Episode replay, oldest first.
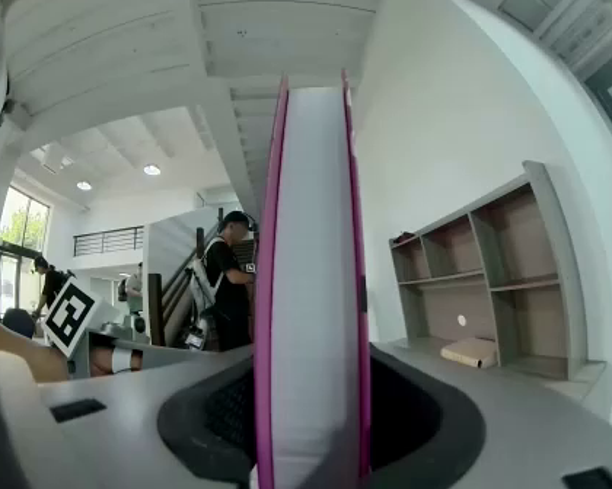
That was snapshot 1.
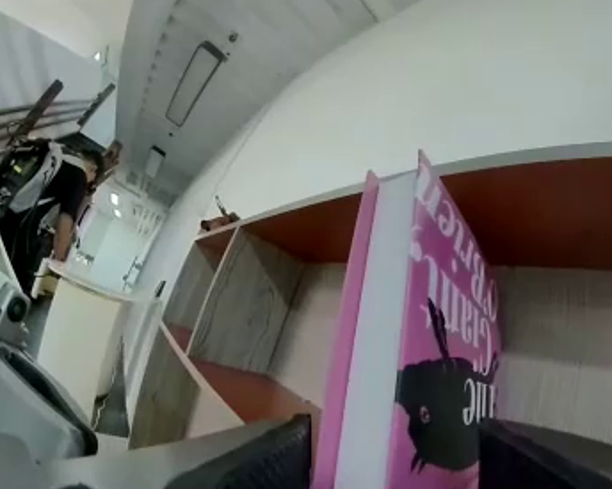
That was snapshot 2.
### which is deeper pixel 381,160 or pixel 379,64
pixel 379,64

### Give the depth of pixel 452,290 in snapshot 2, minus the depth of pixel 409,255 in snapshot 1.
-1.11 m

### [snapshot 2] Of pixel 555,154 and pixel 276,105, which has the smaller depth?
pixel 555,154

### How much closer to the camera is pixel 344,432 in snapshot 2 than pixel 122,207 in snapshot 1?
5.41 m

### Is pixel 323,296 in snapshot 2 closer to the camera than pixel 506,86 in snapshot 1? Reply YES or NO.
YES

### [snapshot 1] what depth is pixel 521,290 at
~0.55 m

